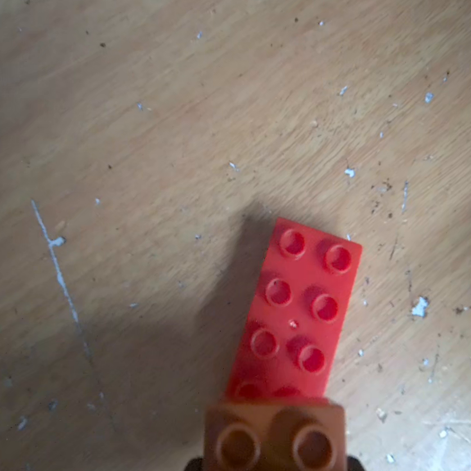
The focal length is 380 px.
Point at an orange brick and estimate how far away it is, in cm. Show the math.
Pixel: (274, 445)
Endpoints: (204, 444), (345, 444)
Size in the image = 345 − 204 = 141 px
Real size ≈ 3.1 cm
Distance from the camera = focal length × real size ÷ size in the image = 380 × 3.1 ÷ 141 = 8.4 cm
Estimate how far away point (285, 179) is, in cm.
15.1
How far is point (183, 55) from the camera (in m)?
0.15
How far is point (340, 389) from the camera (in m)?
0.14
